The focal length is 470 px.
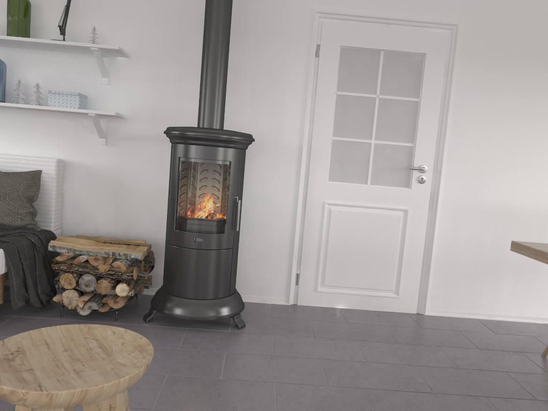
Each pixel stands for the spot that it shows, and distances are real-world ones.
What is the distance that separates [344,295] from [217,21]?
204 centimetres

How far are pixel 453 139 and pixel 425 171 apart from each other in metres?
0.30

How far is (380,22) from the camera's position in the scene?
3.27m

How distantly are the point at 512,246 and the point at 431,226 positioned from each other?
1174 millimetres

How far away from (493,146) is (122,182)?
2.63m

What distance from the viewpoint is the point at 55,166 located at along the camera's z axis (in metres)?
3.18

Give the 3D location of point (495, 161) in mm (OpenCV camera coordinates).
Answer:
(1577, -310, 3375)

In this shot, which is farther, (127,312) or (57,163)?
(57,163)

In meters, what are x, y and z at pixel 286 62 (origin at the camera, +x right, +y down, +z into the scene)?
(0.09, -0.99, 3.27)

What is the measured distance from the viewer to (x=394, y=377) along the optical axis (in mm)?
2384

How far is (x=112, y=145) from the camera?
10.8ft

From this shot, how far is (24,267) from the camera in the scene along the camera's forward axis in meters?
2.74

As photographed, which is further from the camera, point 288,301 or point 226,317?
point 288,301

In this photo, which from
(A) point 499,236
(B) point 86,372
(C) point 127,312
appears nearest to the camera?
(B) point 86,372

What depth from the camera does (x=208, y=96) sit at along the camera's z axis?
9.32 ft

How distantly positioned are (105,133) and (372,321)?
2.24 m

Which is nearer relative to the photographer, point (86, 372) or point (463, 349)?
point (86, 372)

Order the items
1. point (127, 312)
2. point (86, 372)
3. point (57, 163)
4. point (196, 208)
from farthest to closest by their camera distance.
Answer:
point (57, 163) > point (127, 312) > point (196, 208) > point (86, 372)

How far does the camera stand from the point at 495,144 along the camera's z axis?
11.0ft

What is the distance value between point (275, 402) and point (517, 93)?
268 centimetres

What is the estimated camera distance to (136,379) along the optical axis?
121cm

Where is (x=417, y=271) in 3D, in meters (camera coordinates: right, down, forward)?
(1.04, 0.48, 3.45)

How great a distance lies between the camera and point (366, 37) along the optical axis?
10.7 ft
